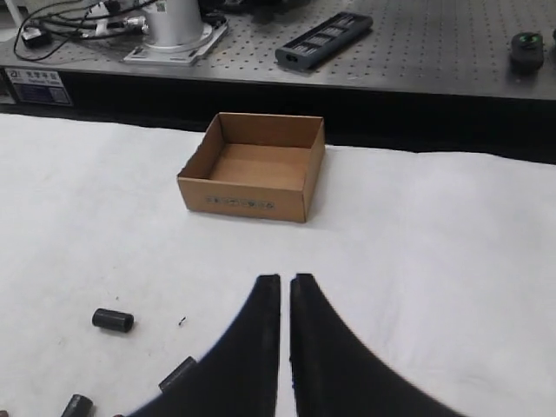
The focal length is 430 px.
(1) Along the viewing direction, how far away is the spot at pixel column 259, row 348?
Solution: 80 mm
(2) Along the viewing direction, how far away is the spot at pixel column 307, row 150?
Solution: 586 mm
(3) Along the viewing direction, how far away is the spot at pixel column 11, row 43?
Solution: 827 mm
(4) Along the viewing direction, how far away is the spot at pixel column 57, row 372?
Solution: 380 mm
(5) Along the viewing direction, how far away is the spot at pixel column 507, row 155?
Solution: 569 mm
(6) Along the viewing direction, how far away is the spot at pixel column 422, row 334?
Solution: 375 mm
